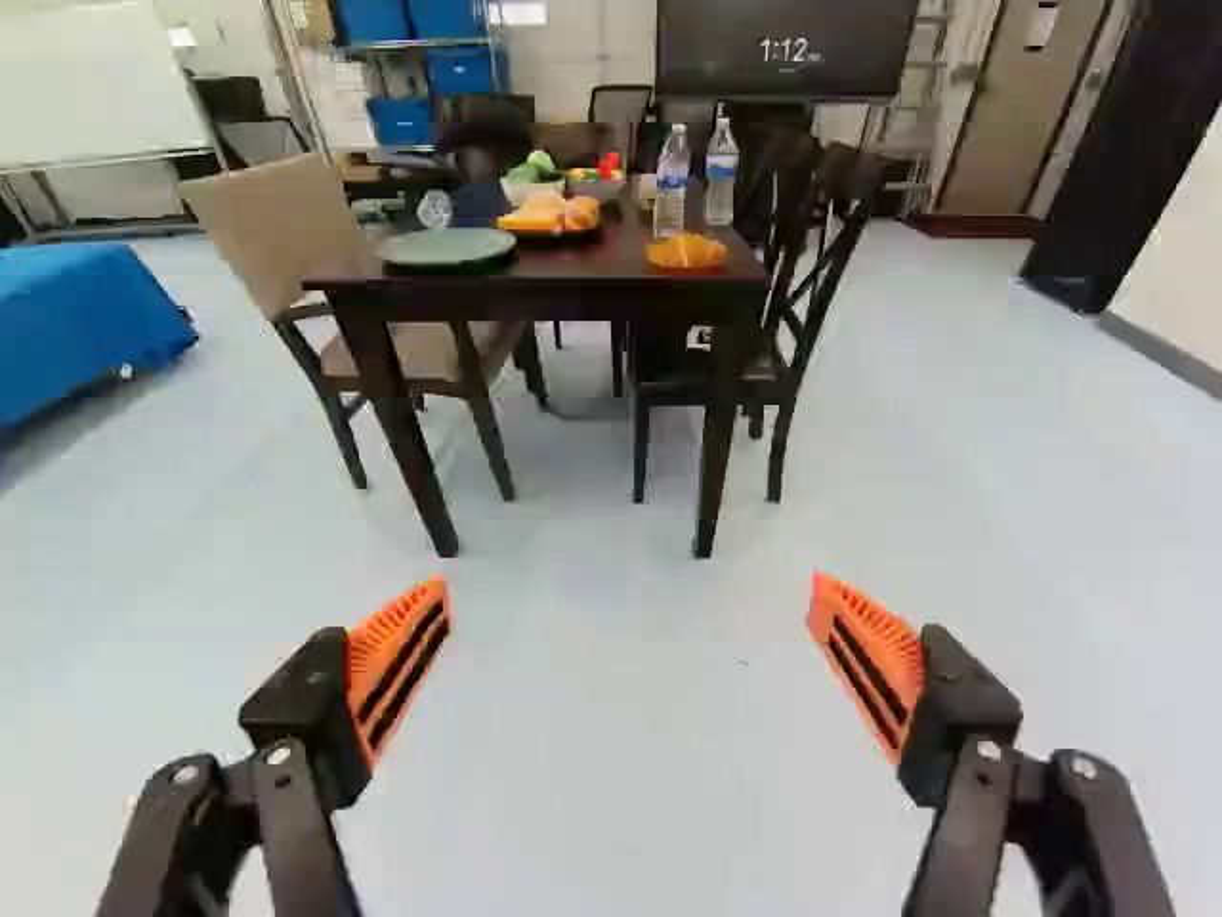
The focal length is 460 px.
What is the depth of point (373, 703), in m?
0.127
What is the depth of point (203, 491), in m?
1.412
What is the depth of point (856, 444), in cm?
159.4
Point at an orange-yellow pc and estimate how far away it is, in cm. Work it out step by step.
Position in the image: (686, 247)
Opposite edges: (646, 251), (726, 251)
Size in the image = 726 - 646 = 80 px
True size ~ 13.7 cm
Depth = focal length * true size / size in the image = 460 * 13.7 / 80 = 78.8 cm
